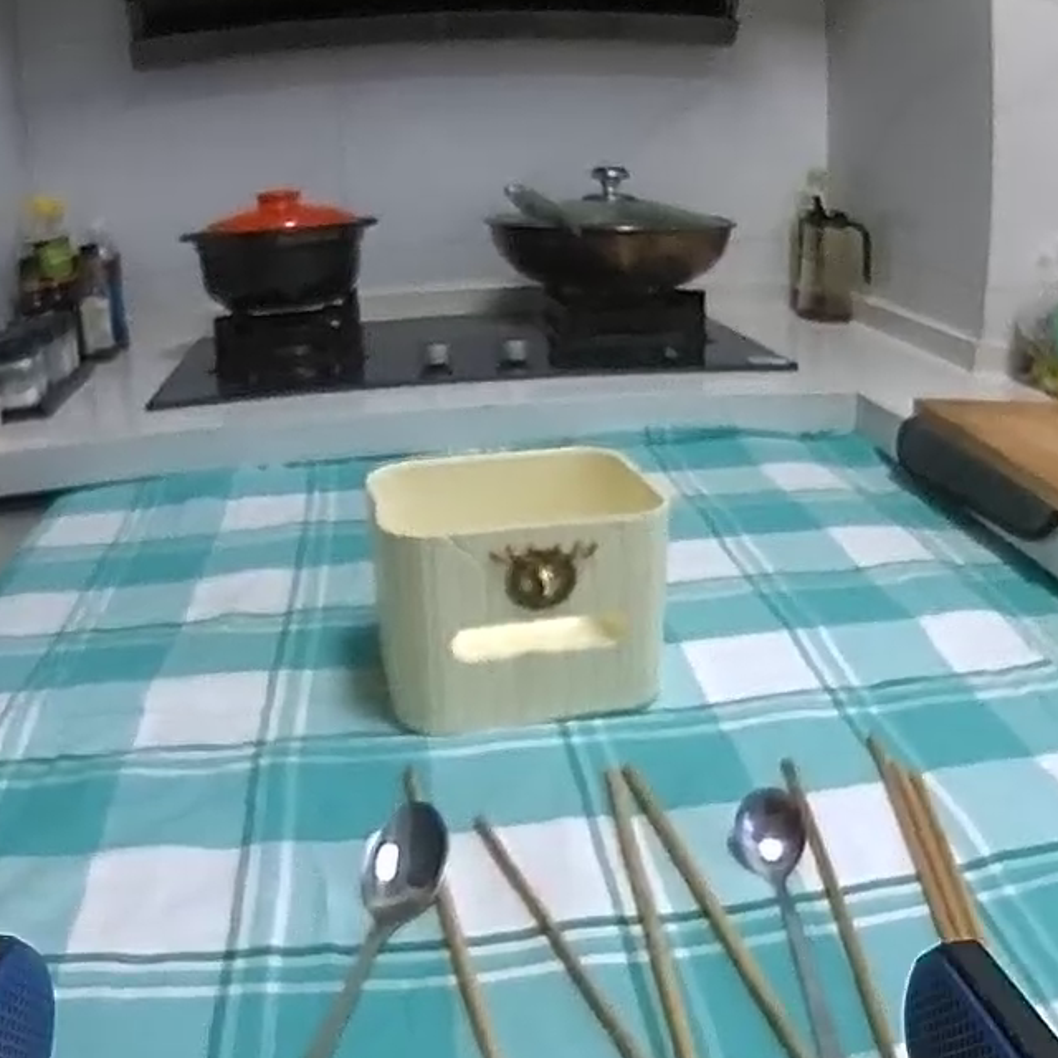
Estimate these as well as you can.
1. Starting at the middle of the photo, does the path to the red-lidded pot @ (283, 252) head towards or away from the right border?
[A] towards
[B] away from
[B] away from
2. Sharing only one half of the picture, left or right, which half would mostly show the red-lidded pot @ (283, 252)?
[A] right
[B] left
[B] left
